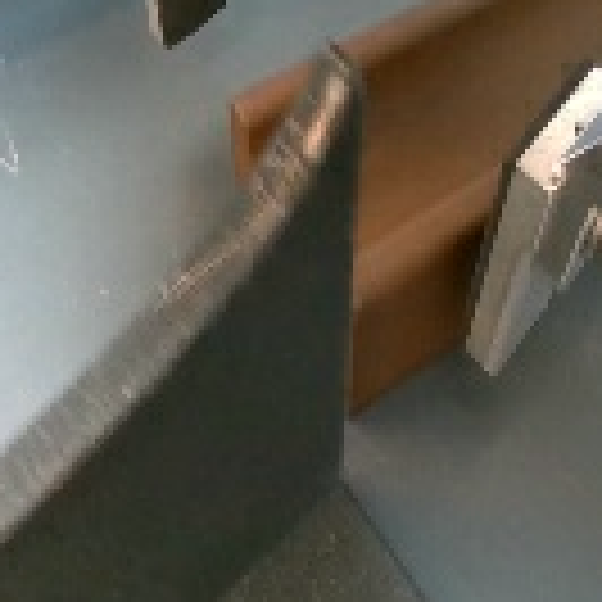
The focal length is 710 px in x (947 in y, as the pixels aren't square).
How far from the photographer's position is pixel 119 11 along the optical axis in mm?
203

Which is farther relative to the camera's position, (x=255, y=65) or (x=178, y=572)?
(x=255, y=65)

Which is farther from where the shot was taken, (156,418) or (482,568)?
(482,568)

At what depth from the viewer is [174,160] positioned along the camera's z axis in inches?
6.88

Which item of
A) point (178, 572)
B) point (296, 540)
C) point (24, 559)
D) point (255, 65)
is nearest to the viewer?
point (24, 559)

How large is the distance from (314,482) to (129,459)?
47 millimetres

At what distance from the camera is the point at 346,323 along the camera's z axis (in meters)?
0.10

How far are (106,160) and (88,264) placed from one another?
2.5 cm

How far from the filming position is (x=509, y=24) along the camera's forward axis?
0.16m

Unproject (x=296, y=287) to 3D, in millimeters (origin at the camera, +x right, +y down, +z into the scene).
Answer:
(-1, -1, 85)

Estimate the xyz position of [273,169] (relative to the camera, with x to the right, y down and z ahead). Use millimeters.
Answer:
(-3, -11, 77)

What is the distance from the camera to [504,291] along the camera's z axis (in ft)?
0.40

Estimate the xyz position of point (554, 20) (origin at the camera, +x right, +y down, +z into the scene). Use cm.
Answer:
(6.0, -5.0, 16.6)

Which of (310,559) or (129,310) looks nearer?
(310,559)

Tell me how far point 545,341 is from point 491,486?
0.096 ft

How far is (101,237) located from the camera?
0.16m

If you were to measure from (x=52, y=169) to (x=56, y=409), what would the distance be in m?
0.11

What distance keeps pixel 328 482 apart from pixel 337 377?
2.4 cm

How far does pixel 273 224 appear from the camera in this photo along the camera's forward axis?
0.08 metres

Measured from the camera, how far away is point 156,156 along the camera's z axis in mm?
175

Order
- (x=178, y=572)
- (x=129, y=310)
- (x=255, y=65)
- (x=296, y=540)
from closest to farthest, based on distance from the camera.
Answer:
(x=178, y=572), (x=296, y=540), (x=129, y=310), (x=255, y=65)

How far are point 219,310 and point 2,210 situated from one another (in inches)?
4.39

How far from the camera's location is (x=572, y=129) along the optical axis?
0.11 metres
